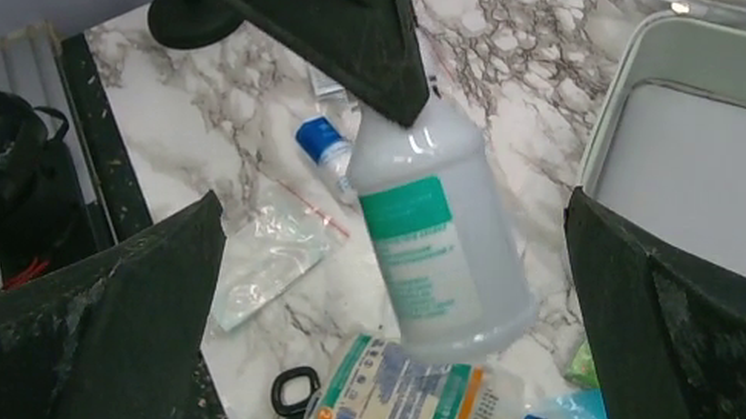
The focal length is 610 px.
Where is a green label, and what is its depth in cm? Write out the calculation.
Position in the image: (410, 207)
Endpoints: (399, 187), (413, 232)
Apparent size = √((413 - 399)² + (232 - 187)²) = 47 px
Physical size ≈ 1.3 cm
Distance from the camera = focal length · physical size / apparent size = 610 · 1.3 / 47 = 16.9 cm
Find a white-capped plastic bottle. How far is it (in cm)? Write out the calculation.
Position in the image: (421, 177)
Endpoints: (407, 129), (479, 357)
Apparent size = √((479 - 407)² + (357 - 129)²) = 239 px
Physical size ≈ 6.9 cm
Distance from the camera = focal length · physical size / apparent size = 610 · 6.9 / 239 = 17.6 cm
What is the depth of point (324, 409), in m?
0.372
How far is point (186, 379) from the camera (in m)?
0.125
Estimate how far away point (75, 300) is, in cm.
8.7
